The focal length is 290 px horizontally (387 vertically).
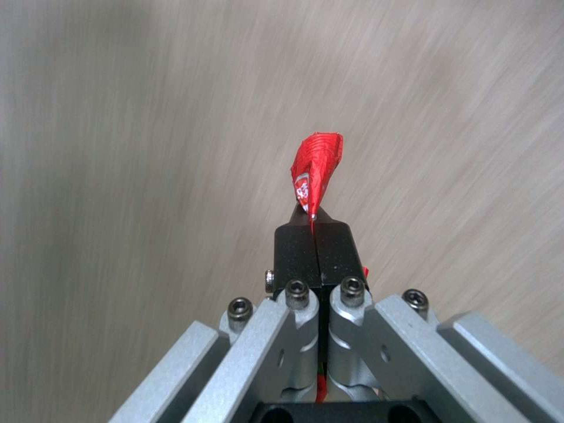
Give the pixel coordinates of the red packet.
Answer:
(316,170)

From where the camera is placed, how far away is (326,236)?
0.416ft
